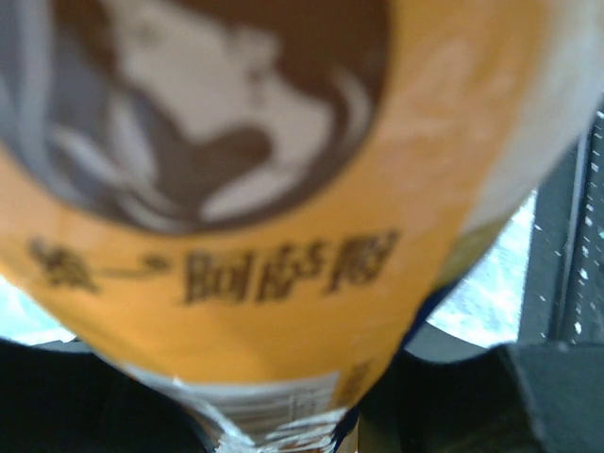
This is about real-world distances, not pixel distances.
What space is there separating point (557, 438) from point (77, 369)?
0.181ft

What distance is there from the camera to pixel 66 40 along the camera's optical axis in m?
0.035

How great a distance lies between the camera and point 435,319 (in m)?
0.276

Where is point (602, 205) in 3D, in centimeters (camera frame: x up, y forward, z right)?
(1.7, 26.8, 22.1)

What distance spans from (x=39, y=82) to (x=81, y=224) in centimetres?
1.5

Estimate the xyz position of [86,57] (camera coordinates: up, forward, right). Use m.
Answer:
(0.017, 0.036, -0.021)

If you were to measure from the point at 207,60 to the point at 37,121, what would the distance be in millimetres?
19

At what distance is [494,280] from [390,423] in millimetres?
241

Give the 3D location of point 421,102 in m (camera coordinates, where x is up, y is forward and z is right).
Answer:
(0.013, 0.038, 0.013)

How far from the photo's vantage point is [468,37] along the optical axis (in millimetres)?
36

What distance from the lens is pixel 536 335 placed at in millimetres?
270

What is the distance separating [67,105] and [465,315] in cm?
28.8

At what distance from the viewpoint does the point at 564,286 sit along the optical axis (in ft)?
0.883

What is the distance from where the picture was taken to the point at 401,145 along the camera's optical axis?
40mm

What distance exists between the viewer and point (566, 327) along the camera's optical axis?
0.264 meters

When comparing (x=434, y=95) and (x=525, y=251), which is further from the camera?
(x=525, y=251)

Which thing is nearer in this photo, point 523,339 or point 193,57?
point 193,57

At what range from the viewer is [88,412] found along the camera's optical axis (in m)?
0.051

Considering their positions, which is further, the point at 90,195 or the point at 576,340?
the point at 576,340

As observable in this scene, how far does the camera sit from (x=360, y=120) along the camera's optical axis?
39mm
